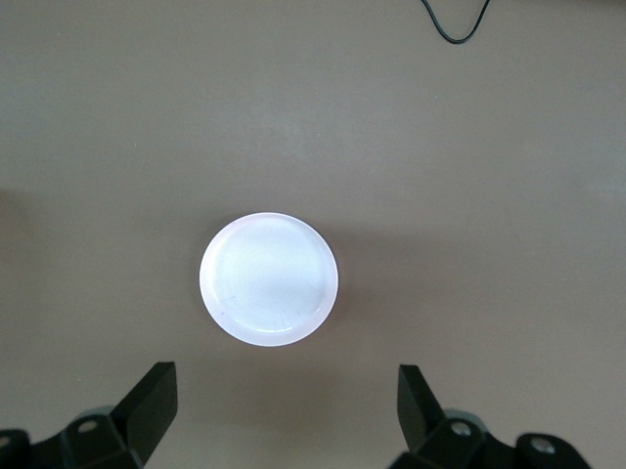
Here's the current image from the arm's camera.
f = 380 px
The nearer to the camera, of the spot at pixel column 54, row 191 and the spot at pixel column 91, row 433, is the spot at pixel column 91, row 433.
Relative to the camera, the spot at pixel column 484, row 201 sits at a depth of 50.8 cm.
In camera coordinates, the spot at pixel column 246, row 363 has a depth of 54.2 cm.
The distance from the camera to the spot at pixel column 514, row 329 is 53.6 cm.
